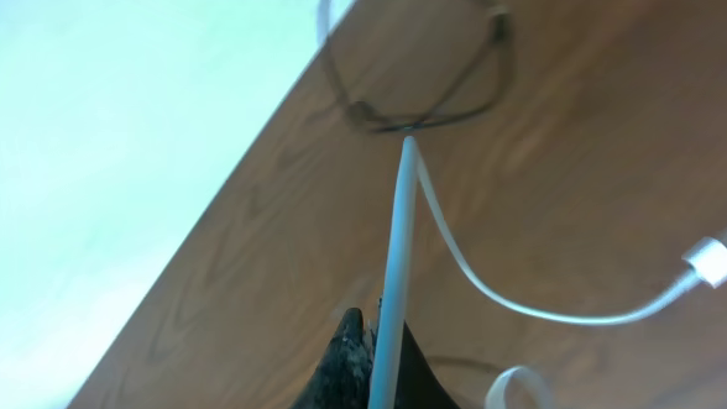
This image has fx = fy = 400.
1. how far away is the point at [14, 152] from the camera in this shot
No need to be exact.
Roughly 46 cm from the viewpoint.
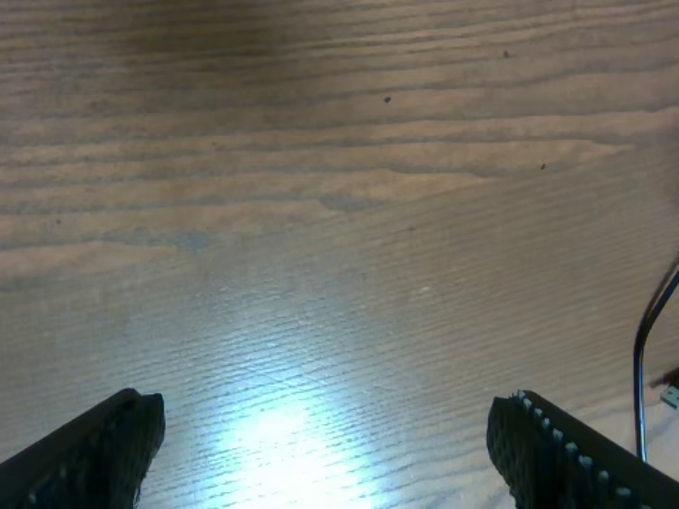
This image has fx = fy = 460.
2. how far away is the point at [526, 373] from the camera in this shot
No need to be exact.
Roughly 29 cm from the viewpoint.
